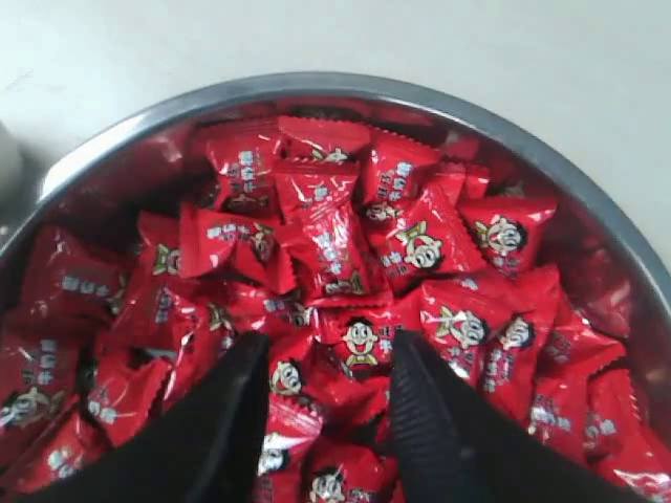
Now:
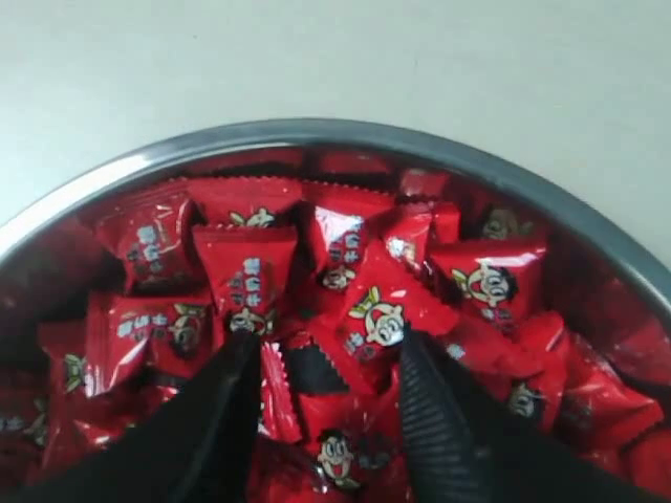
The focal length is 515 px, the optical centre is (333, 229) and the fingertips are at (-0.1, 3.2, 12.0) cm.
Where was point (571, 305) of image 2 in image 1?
[564, 264]
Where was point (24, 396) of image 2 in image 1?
[112, 270]
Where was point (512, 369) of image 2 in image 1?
[513, 306]
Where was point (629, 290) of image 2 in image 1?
[615, 256]
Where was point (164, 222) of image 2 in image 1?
[261, 150]
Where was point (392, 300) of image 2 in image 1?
[435, 235]
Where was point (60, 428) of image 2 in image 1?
[136, 303]
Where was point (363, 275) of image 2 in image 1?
[415, 210]
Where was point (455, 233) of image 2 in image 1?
[481, 191]
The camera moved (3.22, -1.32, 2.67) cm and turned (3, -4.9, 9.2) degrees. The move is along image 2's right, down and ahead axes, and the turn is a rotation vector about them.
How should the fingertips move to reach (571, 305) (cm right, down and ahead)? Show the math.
Same point in image 1: (564, 264)
Lens distortion: small
With the camera's turn undone = (564, 264) rotated by (-3, 4.9, -9.2) degrees = (625, 250)
Disparity in y = 250 - 305 = -55 px
Pixels from centre = 250 - 229 = 21 px
Depth = (focal length * move down - pixels from centre * move ahead) / disparity = (515 * (-1.32) - 21 * 2.67) / (-55) = (-679.8 - 56.07) / (-55) = -735.87 / (-55) = 13.4 cm
Right of the camera = (x - centre x) * depth / focal length = (571 - 333) * 13.4 / 515 = 6.2 cm
Down from the camera = (y - centre y) * depth / focal length = (305 - 229) * 13.4 / 515 = 2.0 cm
Offset = (right, down, depth) - fingertips = (6.2, 2.0, 13.4) - (-0.1, 3.2, 12.0) = (6.3, -1.2, 1.4) cm
Between the fingers? no
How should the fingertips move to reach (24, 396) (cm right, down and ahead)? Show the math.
Same point in image 1: (112, 270)
Lens distortion: small
With the camera's turn undone = (112, 270) rotated by (-3, 4.9, -9.2) degrees = (172, 326)
Disparity in x = 172 - 24 = 148 px
Pixels from centre = 172 - 333 = -161 px
Depth = (focal length * move right - pixels from centre * move ahead) / disparity = (515 * 3.22 - (-161) * 2.67) / 148 = (1658.3 - (-429.87)) / 148 = 2088.17 / 148 = 14.1 cm
Right of the camera = (x - centre x) * depth / focal length = (24 - 333) * 14.1 / 515 = -8.5 cm
Down from the camera = (y - centre y) * depth / focal length = (396 - 229) * 14.1 / 515 = 4.6 cm
Offset = (right, down, depth) - fingertips = (-8.5, 4.6, 14.1) - (-0.1, 3.2, 12.0) = (-8.4, 1.4, 2.1) cm
Between the fingers? no
